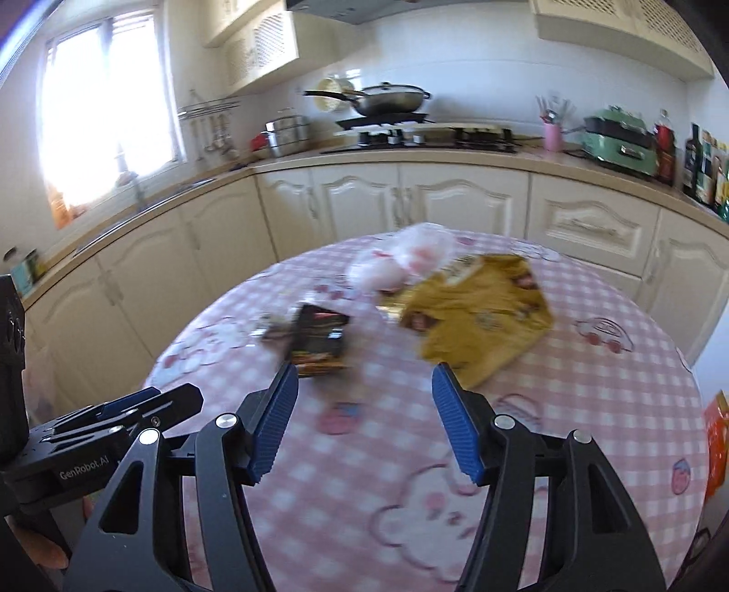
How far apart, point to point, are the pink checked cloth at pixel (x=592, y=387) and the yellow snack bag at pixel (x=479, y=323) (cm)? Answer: 11.6
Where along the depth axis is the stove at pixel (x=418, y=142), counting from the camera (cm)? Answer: 84.9
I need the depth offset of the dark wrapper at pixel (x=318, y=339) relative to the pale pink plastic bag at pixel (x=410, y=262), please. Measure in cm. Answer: -3.9
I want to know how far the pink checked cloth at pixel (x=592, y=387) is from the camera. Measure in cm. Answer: 16.0
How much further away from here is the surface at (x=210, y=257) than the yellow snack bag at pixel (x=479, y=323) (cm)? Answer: 98.2
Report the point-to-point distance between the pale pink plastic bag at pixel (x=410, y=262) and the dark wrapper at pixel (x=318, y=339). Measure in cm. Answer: 11.7
